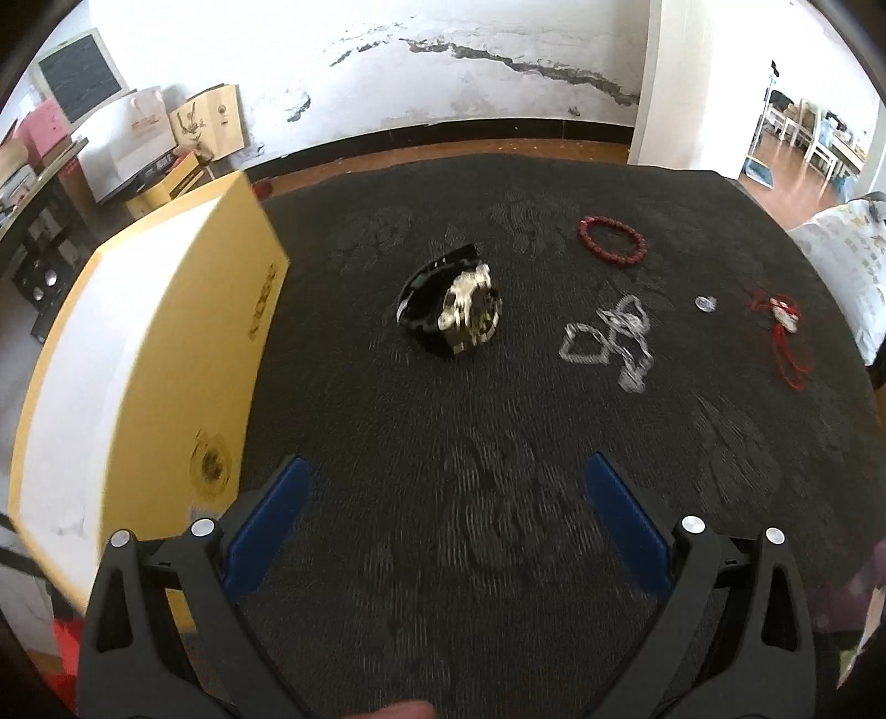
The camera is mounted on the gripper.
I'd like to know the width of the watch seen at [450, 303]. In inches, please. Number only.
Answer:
2.4
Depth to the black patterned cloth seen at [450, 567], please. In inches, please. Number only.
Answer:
6.2
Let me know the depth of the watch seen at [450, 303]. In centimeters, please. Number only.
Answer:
19.2
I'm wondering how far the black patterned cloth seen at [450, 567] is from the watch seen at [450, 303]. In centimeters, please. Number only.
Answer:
14.8
